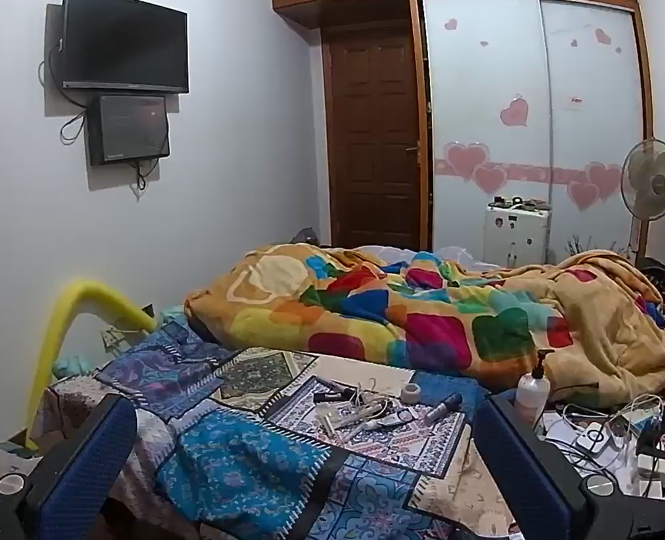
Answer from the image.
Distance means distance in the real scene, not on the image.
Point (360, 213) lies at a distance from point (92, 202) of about 7.6 feet.
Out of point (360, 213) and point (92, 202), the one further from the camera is point (360, 213).
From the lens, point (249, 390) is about 2.6 feet away.
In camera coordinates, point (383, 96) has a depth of 9.9 feet.
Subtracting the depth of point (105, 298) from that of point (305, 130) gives 5.6 feet.
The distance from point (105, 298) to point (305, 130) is 7.3 feet.
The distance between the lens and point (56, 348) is 4.0 feet.
